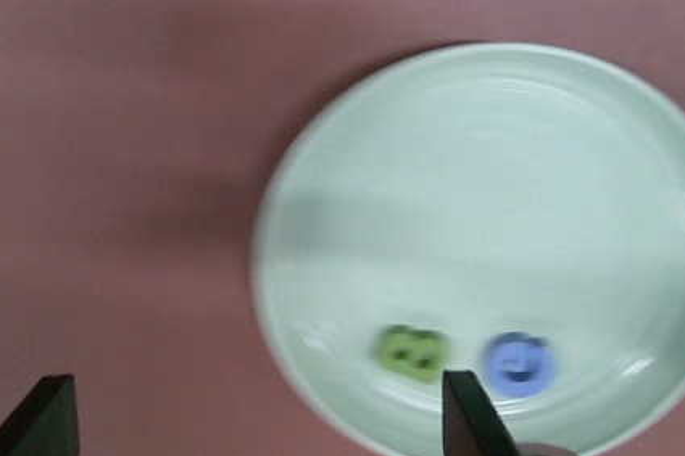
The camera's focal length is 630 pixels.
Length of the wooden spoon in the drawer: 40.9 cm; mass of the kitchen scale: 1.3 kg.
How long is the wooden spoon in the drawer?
The wooden spoon in the drawer is 40.9 cm long.

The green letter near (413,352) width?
2.3 cm.

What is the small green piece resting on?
A pale plate

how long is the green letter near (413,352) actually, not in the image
3.3 cm.

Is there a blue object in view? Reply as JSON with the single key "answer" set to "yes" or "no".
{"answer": "yes"}

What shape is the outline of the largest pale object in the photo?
Its outline is round.

